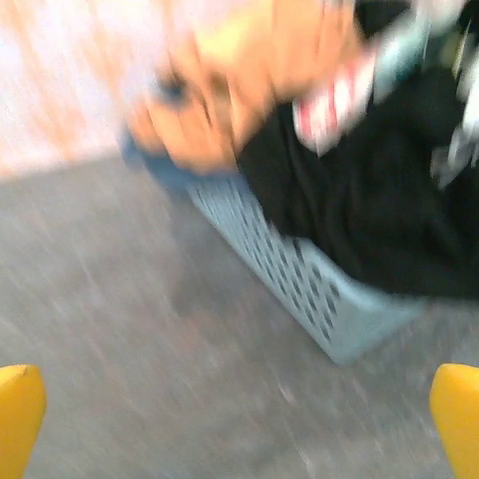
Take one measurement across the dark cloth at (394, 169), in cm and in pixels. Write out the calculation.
Physical size ~ 10.1 cm
Opposite edges: (394, 92), (394, 292)
Apparent size = 292 - 92 = 200 px
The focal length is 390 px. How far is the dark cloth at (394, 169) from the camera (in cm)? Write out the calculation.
Depth = focal length * physical size / apparent size = 390 * 10.1 / 200 = 19.7 cm
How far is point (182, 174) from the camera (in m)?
0.260
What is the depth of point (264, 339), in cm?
27.0
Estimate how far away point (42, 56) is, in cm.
38.2
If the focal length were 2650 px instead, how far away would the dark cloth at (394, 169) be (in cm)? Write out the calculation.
Depth = focal length * physical size / apparent size = 2650 * 10.1 / 200 = 133.8 cm
